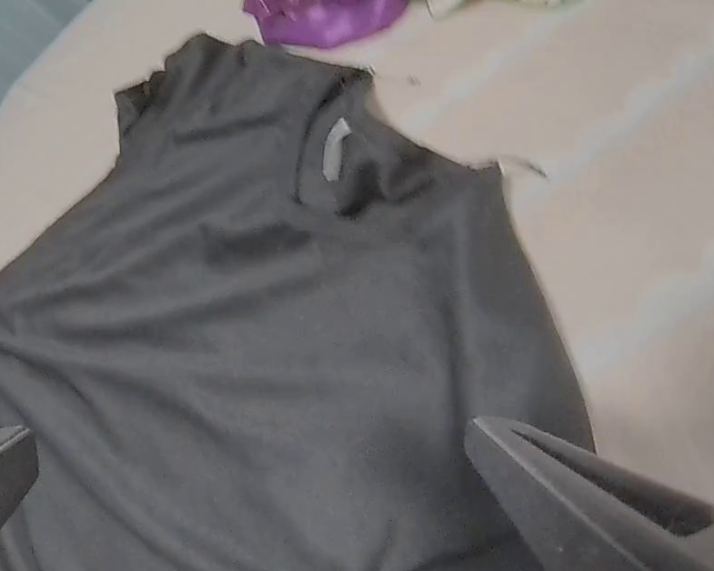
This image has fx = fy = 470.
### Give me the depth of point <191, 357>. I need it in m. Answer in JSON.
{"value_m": 0.254}

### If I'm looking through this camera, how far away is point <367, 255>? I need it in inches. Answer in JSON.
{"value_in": 9.0}

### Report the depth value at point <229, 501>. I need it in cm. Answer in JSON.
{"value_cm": 20.1}

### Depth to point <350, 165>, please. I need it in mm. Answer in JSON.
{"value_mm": 227}

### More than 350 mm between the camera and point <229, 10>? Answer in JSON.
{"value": true}

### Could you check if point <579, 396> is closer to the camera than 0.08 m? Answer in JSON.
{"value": false}

